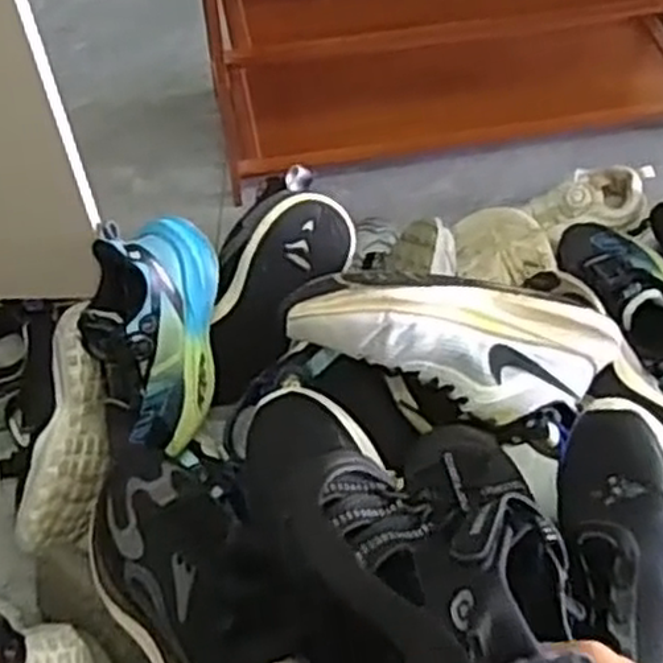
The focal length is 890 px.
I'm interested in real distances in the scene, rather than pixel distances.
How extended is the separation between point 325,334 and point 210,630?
22.8 centimetres

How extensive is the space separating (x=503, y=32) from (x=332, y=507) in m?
0.80

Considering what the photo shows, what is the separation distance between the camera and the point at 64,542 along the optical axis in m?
0.84

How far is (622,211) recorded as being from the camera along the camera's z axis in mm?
1015

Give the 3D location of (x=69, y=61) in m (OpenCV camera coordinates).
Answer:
(-0.376, -0.391, 1.244)

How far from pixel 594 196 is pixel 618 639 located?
54.5cm

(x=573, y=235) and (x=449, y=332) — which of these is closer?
(x=449, y=332)

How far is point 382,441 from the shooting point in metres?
0.81

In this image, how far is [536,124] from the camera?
1.15 m

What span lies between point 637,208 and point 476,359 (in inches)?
16.36

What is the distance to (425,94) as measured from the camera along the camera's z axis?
1.14 meters

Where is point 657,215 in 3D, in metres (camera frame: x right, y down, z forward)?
(0.340, -0.124, 0.919)

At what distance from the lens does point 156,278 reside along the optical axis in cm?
79.9

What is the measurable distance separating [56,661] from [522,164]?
790 millimetres

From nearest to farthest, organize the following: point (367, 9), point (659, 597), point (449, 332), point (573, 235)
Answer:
point (659, 597)
point (449, 332)
point (573, 235)
point (367, 9)

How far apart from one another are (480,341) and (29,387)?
1.401 feet

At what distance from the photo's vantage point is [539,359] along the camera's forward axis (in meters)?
0.73

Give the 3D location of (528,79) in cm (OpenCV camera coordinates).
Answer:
(26.3, -33.7, 114.7)

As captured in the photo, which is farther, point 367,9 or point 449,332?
point 367,9

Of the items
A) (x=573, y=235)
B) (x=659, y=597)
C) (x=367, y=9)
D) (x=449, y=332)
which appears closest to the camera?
(x=659, y=597)

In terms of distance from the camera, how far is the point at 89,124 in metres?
1.13

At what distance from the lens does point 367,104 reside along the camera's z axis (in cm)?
115.5
